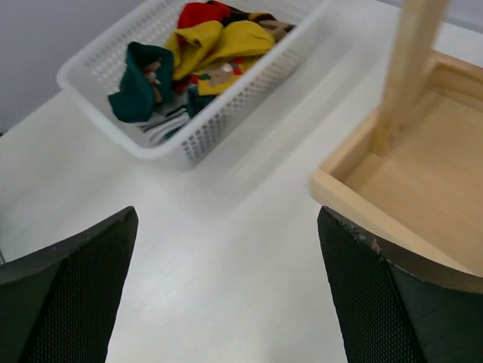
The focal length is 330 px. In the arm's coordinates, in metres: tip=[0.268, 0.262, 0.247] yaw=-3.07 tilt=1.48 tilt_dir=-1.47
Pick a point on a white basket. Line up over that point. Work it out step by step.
White basket: pixel (194, 144)
Spot straight below the gripper: (277, 313)
Gap right in the image ≈ -0.085 m
Gap up in the image ≈ 0.190 m
Image right, in the arm's axes = (cos(yaw), sin(yaw)) = (cos(-3.07), sin(-3.07)) = (-0.997, -0.072)
Image up, in the arm's axes = (-sin(yaw), cos(yaw)) = (0.072, -0.997)
Move = gap right · image right + gap up · image up = -0.085 · (-0.997, -0.072) + 0.190 · (0.072, -0.997) = (0.098, -0.183) m
Goal = tip + move = (0.268, 0.262) + (0.098, -0.183) = (0.366, 0.079) m
Length of the move = √(0.098² + (-0.183)²) = 0.208 m
Already lined up (within 0.02 m)? 0.208 ≥ 0.02, so no
